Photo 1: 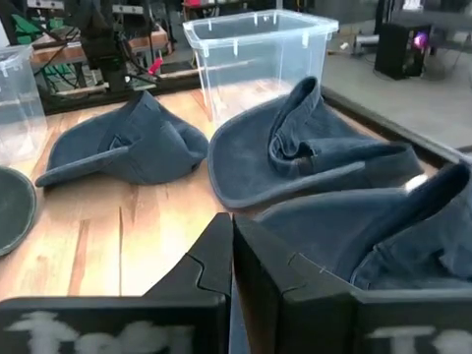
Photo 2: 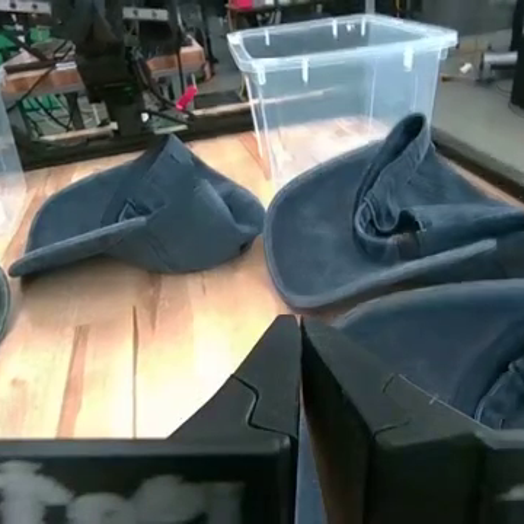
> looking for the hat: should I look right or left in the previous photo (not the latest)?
Left.
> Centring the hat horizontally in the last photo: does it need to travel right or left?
Right.
